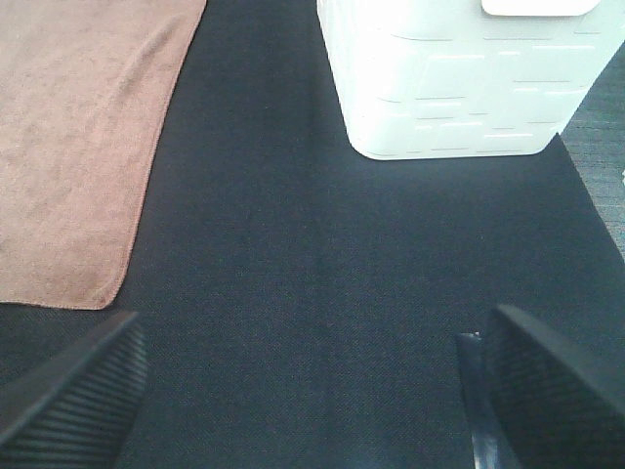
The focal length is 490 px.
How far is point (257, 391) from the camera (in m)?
0.342
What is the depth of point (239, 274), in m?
0.397
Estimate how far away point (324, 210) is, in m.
0.441
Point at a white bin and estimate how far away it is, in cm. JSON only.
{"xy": [459, 88], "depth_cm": 40.9}
